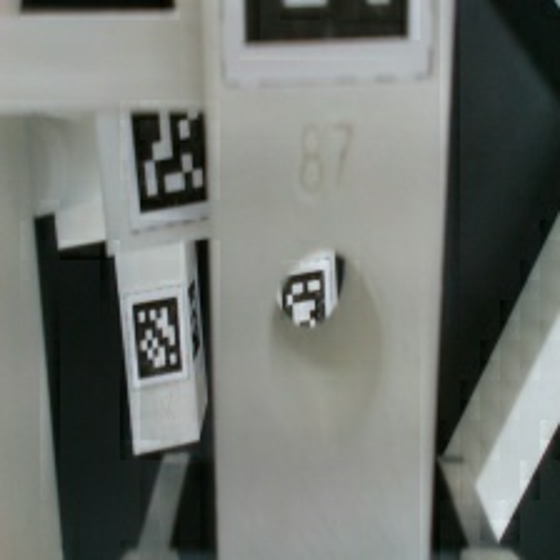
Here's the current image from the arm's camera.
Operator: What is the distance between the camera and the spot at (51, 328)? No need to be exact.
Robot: Seen from the camera, the spot at (51, 328) lies at a depth of 21 cm.
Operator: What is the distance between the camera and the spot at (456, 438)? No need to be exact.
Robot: Seen from the camera, the spot at (456, 438) lies at a depth of 21 cm.
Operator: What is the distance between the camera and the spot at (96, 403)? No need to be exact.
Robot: Seen from the camera, the spot at (96, 403) lies at a depth of 21 cm.
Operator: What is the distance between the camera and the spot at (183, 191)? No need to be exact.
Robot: Seen from the camera, the spot at (183, 191) lies at a depth of 10 cm.
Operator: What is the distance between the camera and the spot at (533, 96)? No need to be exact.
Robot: Seen from the camera, the spot at (533, 96) lies at a depth of 20 cm.
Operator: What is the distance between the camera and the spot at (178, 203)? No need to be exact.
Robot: Seen from the camera, the spot at (178, 203) lies at a depth of 11 cm.
